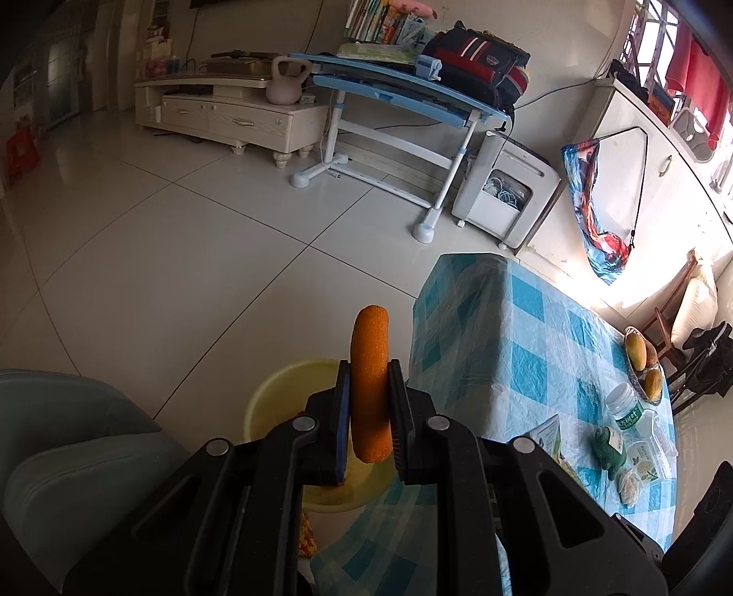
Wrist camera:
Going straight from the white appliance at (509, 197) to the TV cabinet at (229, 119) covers 53.9 in.
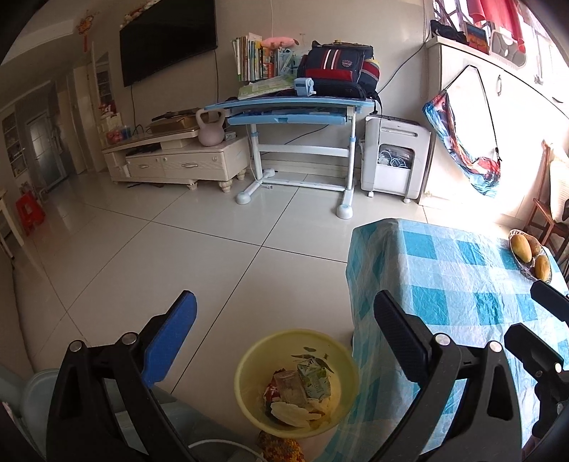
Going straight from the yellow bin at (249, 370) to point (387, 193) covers 49.4 in.
